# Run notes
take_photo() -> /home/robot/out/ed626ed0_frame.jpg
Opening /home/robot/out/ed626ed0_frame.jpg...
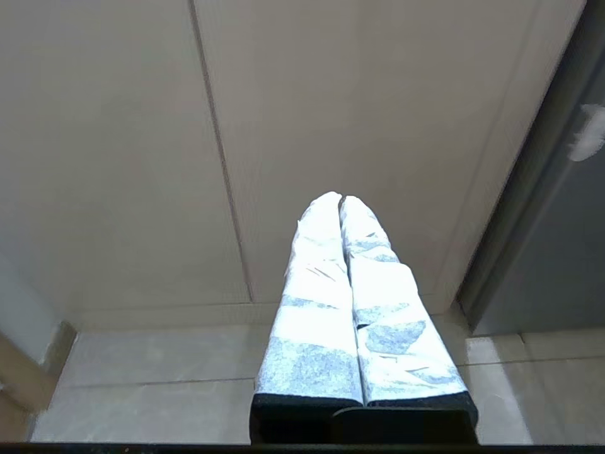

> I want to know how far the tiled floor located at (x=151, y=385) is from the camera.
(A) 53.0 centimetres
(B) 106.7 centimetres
B
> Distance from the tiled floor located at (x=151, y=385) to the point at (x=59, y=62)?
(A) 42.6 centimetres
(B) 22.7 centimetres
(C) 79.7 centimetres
C
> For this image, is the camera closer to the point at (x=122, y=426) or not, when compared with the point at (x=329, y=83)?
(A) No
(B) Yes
A
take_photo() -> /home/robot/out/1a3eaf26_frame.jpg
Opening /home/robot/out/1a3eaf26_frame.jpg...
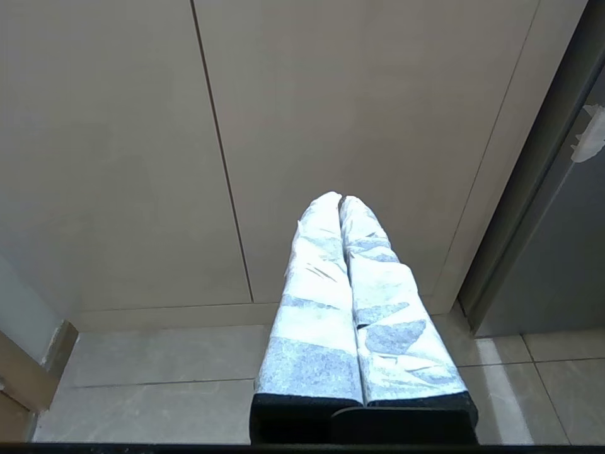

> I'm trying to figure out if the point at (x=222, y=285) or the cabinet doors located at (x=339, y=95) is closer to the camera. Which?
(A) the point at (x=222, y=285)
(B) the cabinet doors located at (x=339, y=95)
B
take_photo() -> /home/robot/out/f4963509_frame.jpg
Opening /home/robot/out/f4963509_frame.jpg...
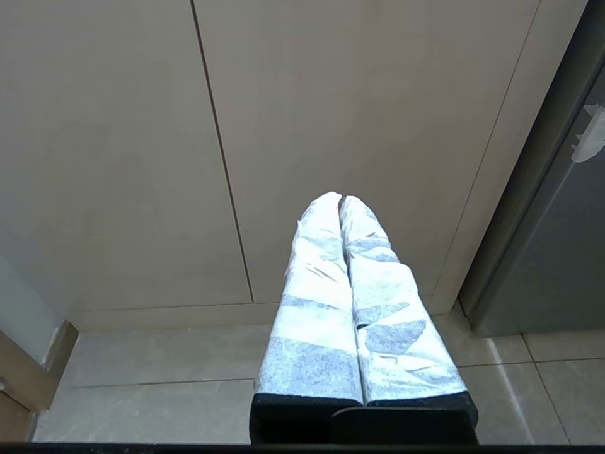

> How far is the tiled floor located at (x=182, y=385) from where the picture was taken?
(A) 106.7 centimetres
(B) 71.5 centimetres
A
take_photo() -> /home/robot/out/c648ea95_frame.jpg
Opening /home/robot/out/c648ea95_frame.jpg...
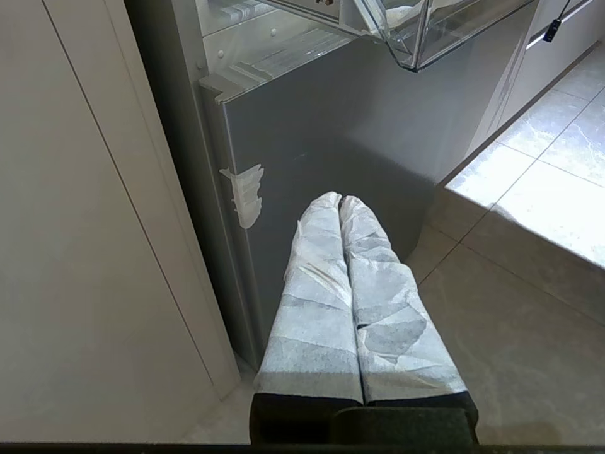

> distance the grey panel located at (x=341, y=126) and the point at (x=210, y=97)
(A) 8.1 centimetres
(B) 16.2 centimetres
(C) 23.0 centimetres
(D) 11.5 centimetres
C
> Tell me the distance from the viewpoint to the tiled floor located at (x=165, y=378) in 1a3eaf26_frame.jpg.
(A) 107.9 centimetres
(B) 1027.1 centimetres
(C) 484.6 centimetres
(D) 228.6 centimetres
A
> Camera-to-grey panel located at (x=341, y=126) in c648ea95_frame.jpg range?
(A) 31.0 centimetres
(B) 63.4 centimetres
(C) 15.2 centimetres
B
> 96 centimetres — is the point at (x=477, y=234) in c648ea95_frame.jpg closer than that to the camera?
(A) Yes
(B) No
B
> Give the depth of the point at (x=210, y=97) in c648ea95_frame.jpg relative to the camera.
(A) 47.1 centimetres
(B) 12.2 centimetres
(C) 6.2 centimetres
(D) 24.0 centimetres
A
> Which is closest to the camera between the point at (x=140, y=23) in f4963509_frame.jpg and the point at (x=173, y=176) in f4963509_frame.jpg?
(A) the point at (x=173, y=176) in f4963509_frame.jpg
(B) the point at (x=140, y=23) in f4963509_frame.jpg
B
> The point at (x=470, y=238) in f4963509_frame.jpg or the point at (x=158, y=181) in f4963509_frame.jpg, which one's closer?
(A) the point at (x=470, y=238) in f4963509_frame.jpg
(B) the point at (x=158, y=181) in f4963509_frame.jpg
B
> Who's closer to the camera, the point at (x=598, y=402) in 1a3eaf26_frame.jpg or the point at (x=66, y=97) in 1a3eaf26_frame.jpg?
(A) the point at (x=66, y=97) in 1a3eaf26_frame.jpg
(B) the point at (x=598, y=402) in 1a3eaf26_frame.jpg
A
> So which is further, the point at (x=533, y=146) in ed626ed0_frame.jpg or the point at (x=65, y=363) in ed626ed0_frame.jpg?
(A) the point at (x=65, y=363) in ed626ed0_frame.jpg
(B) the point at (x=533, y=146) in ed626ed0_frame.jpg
A
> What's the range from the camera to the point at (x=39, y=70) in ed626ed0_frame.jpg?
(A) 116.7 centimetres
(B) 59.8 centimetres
B
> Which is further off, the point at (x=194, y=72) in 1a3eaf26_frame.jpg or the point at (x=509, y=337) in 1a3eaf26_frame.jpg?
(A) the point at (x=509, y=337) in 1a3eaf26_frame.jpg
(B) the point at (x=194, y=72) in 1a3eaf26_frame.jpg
A
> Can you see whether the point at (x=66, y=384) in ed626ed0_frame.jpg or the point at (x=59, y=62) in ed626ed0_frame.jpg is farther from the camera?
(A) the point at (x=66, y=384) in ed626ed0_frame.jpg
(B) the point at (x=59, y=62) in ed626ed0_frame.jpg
A
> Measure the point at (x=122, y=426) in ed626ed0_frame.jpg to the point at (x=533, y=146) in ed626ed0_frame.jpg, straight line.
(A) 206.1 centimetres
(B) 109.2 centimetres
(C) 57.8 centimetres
B
